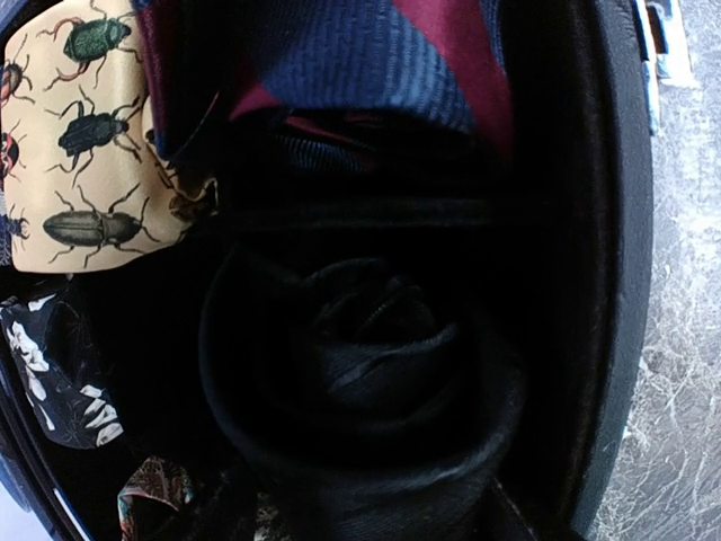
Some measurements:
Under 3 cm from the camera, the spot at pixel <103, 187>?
nope

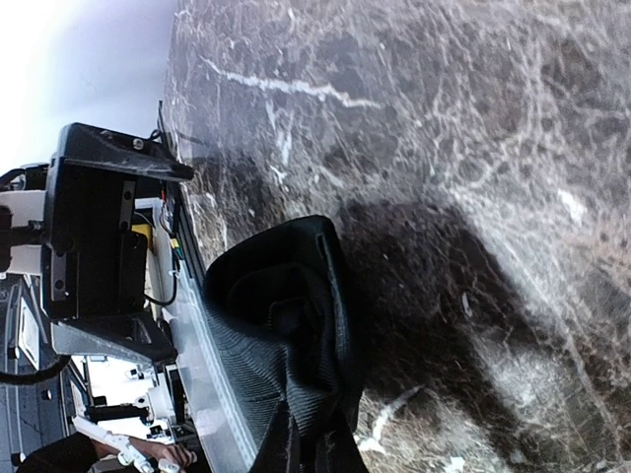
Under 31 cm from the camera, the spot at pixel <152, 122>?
nope

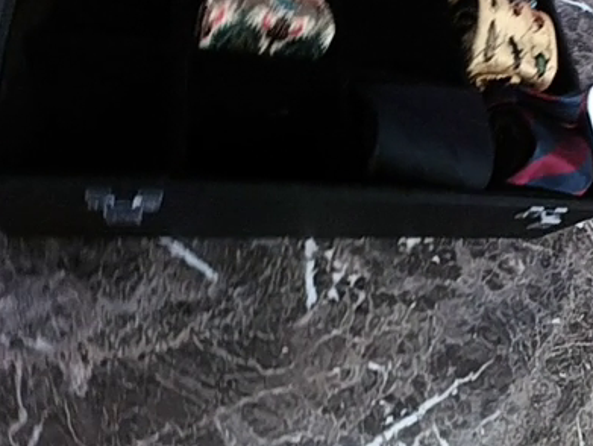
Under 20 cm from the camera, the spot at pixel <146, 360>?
nope

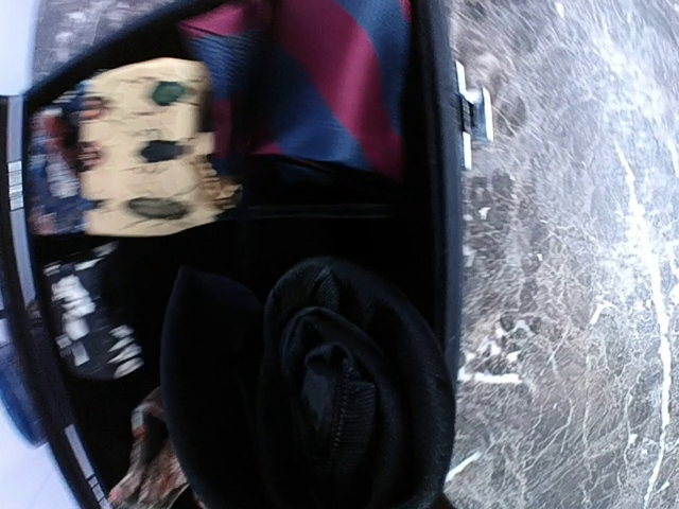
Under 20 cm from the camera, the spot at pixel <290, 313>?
yep

